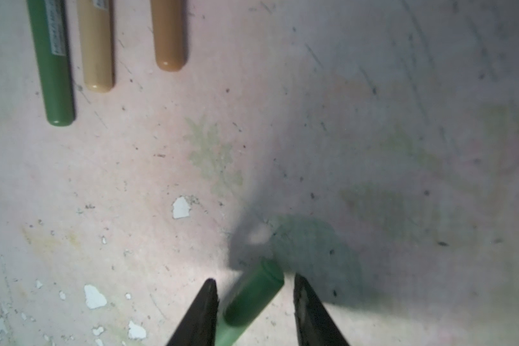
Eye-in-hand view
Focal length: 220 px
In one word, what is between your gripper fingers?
Marker
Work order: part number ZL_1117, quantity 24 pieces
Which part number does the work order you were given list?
The work order lists part number ZL_1117.
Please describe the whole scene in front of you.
I see a worn, pale surface with stains, scratches and chipped spots. Three pen-like items, one green, one beige and one tan, lie side by side at the top left. Another green one is between my dark gripper fingers at the bottom, and a shadow falls across the surface.
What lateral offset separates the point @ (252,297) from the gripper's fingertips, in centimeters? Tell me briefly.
From here, 0.1cm right.
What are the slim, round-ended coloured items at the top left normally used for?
They look like something used for writing or drawing.
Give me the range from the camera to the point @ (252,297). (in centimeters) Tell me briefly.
That's 8.7cm.
